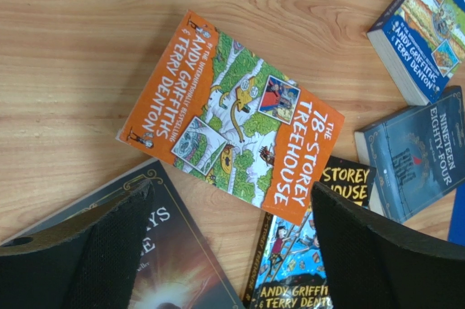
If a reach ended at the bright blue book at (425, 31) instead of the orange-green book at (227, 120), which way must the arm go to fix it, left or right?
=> Left.
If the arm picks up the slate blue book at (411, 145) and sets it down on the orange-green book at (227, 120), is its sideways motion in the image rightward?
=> No.
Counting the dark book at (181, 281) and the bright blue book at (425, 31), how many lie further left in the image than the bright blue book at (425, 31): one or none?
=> One.
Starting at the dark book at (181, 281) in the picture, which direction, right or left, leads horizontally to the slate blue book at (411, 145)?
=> Right.
